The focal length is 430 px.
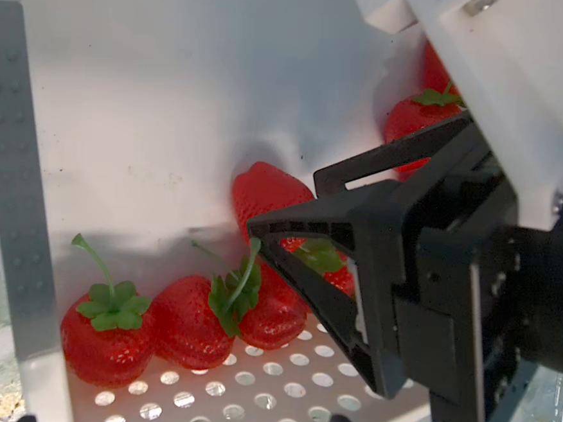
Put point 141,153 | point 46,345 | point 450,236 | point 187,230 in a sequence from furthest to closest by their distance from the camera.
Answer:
point 187,230
point 141,153
point 450,236
point 46,345

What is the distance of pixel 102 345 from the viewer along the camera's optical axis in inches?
6.31

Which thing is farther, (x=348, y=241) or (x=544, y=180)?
(x=348, y=241)

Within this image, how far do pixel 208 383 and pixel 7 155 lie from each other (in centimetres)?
13.4

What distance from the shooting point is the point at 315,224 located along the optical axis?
0.16 metres

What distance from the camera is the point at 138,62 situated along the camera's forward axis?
18.1 cm

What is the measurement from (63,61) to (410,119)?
7.34 inches

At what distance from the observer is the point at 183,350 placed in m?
0.18

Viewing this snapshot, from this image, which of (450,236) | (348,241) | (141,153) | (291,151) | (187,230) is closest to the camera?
(450,236)

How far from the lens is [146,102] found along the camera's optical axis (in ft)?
0.61

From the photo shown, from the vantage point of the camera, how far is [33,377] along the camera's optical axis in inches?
3.89

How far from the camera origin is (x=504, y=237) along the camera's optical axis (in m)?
0.13

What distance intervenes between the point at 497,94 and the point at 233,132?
4.78 inches

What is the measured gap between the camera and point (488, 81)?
12.0cm

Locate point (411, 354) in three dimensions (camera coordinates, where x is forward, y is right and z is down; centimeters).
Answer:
(13.6, 3.4, 3.8)

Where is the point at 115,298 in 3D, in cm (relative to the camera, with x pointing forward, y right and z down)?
(17.0, -6.9, 3.4)

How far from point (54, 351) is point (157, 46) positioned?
0.13 metres

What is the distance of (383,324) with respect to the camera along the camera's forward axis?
0.14 meters

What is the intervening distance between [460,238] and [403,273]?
17 millimetres

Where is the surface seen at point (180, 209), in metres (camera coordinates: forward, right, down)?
(0.204, -0.049, -0.001)

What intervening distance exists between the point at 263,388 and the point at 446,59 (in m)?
0.14

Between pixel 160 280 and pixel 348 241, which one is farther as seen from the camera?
pixel 160 280

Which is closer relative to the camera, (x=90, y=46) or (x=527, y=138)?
(x=527, y=138)
